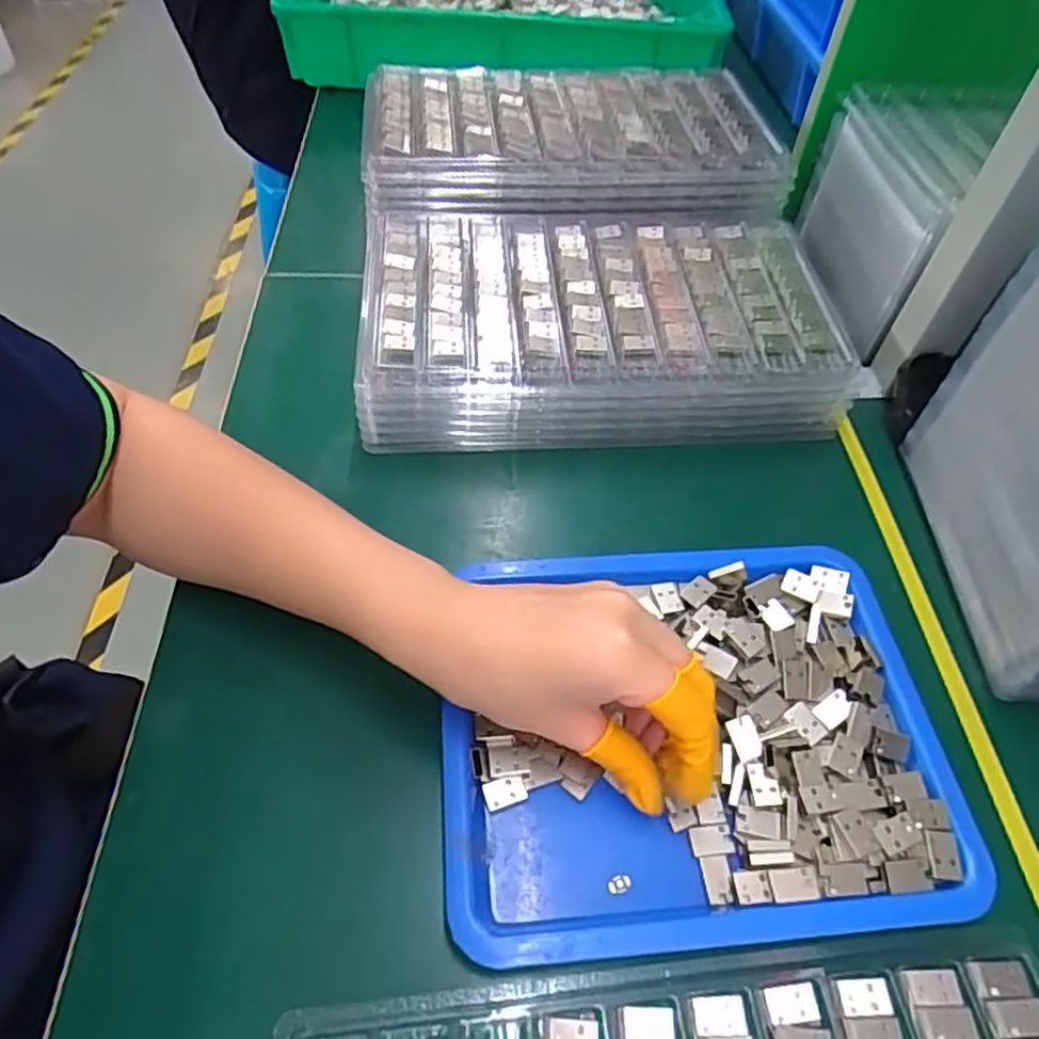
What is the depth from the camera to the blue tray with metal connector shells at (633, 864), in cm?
32.2
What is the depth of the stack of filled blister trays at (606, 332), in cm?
46.9
